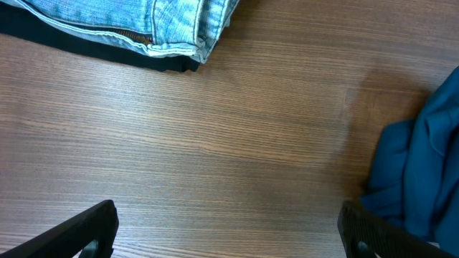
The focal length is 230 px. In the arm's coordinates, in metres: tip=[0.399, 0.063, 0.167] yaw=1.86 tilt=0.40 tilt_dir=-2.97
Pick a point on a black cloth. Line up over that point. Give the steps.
Black cloth: pixel (21, 25)
Going straight down, the gripper lands at: (221, 149)
Offset right in the picture: about -0.205 m
Offset up in the picture: about 0.130 m
Picture right, in the arm's axes = (cos(yaw), sin(yaw)) = (cos(1.86), sin(1.86)) = (-0.285, 0.958)
Picture up, in the arm's axes = (-sin(yaw), cos(yaw)) = (-0.958, -0.285)
Move = offset right * picture right + offset up * picture up = -0.205 * (-0.285, 0.958) + 0.130 * (-0.958, -0.285) = (-0.066, -0.233) m
Goal = tip + move = (0.399, 0.063) + (-0.066, -0.233) = (0.333, -0.170) m
Length of the move = sqrt((-0.066)^2 + (-0.233)^2) = 0.242 m
Lined up already (within 0.02 m)? 0.242 >= 0.02, so no
